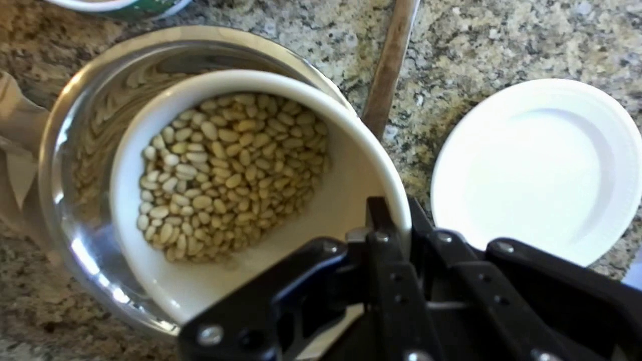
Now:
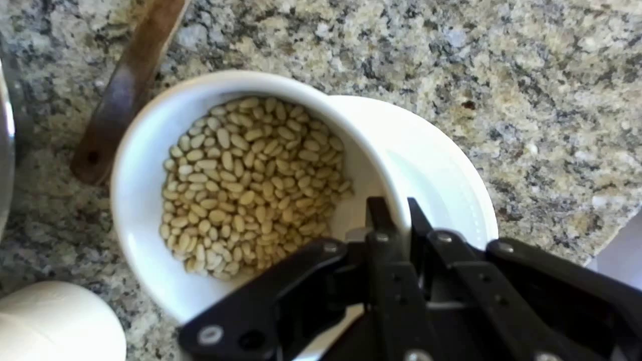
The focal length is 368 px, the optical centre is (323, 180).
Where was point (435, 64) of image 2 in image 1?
[575, 31]
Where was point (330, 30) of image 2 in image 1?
[499, 33]
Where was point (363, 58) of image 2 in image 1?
[526, 44]
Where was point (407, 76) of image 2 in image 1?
[558, 45]
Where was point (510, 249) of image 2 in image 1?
on the gripper
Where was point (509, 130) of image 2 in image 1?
[634, 57]
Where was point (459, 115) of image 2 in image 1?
[598, 58]
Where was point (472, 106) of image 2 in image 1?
[606, 50]
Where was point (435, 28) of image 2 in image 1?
[570, 7]
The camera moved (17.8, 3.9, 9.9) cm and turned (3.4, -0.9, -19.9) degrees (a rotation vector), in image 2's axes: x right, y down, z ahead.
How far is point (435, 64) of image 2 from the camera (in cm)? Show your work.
In image 1: (575, 31)
Lens distortion: small
Corrected for the turn = (575, 31) rotated by (-3.4, 0.9, 19.9) degrees = (612, 148)
Shift in x = 612 - 435 = 177 px
Pixels from centre = 612 - 323 = 289 px
Depth = (focal length × move right - pixels from centre × move ahead) / shift = (368 × 17.8 - 289 × 9.9) / 177 = (6550.4 - 2861.1) / 177 = 3689.3 / 177 = 20.8 cm
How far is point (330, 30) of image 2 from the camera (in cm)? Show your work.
In image 1: (499, 33)
Lens distortion: small
Corrected for the turn = (499, 33) rotated by (-3.4, 0.9, 19.9) degrees = (539, 125)
Shift in x = 539 - 330 = 209 px
Pixels from centre = 539 - 323 = 216 px
Depth = (focal length × move right - pixels from centre × move ahead) / shift = (368 × 17.8 - 216 × 9.9) / 209 = (6550.4 - 2138.4) / 209 = 4412 / 209 = 21.1 cm
